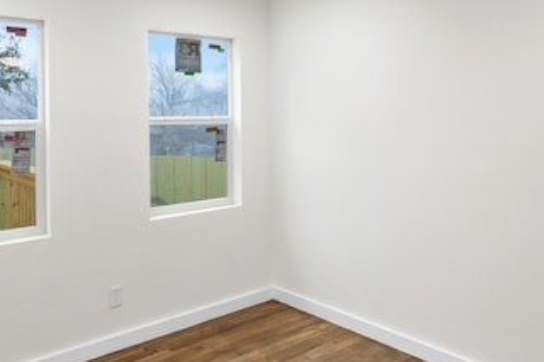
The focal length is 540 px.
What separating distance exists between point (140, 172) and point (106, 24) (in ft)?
3.14

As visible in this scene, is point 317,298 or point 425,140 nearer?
point 425,140

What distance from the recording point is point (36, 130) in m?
3.08

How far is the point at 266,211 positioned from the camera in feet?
14.0

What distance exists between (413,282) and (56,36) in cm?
258

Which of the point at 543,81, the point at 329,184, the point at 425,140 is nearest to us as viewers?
the point at 543,81

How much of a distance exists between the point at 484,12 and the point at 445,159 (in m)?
0.83

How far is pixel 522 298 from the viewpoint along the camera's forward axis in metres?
2.87

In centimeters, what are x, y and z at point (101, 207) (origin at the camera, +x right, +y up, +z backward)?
(-105, -16, -332)

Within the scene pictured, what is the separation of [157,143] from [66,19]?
102 centimetres

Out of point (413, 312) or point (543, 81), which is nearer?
point (543, 81)

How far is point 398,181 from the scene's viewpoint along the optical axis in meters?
3.38

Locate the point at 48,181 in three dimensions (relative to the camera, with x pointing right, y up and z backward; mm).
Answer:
(-1294, 7, -3084)

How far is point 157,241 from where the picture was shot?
3.62 m

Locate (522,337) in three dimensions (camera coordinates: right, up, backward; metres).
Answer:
(1.29, -0.80, -2.89)

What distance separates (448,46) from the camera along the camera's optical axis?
3.02m

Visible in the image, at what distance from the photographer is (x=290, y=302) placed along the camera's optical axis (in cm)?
422

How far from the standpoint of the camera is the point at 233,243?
13.3 feet

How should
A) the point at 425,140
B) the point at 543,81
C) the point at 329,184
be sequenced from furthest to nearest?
the point at 329,184 → the point at 425,140 → the point at 543,81

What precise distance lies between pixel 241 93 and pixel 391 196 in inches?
53.8

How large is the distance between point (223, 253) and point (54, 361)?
4.33ft

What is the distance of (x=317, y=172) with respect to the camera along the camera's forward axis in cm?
389

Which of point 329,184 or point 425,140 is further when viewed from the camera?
point 329,184
